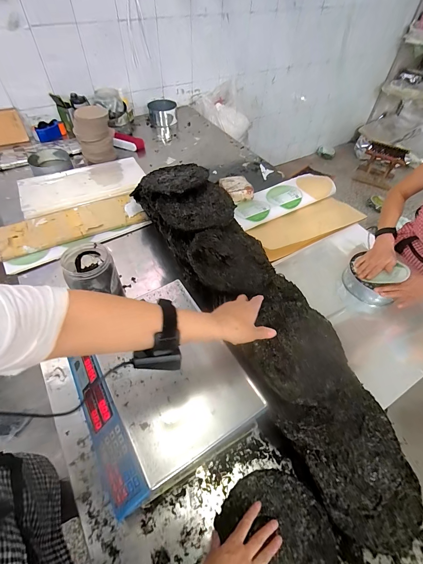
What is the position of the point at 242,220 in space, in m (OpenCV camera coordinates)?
(0.117, -0.234, 1.036)

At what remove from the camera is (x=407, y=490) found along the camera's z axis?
1.716 feet

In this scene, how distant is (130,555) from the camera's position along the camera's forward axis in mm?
500

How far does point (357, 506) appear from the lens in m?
0.486

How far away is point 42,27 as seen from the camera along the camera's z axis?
1204 mm

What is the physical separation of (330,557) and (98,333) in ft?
1.824

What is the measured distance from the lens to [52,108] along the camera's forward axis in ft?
4.499

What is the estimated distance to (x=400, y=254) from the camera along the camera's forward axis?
99.0 centimetres

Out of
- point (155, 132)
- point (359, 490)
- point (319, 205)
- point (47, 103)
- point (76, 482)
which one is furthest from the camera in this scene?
point (155, 132)

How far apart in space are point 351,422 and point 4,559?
1.904ft

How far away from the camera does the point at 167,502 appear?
0.547 m

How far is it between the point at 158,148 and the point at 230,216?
103.2 centimetres

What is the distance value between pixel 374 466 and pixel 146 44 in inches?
81.28

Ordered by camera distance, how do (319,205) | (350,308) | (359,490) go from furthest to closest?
(319,205) > (350,308) > (359,490)

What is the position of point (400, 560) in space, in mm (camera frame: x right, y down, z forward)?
(352, 517, 506)

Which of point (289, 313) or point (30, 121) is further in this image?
point (30, 121)

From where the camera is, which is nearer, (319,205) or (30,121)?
(319,205)

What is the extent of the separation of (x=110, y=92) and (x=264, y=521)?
1.765 m

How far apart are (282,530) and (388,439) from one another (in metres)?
0.267

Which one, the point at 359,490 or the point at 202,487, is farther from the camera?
the point at 202,487

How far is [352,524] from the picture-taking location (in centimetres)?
49.3

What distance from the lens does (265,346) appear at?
0.504 m

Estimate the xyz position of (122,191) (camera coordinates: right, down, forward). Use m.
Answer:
(-0.369, -0.375, 1.128)
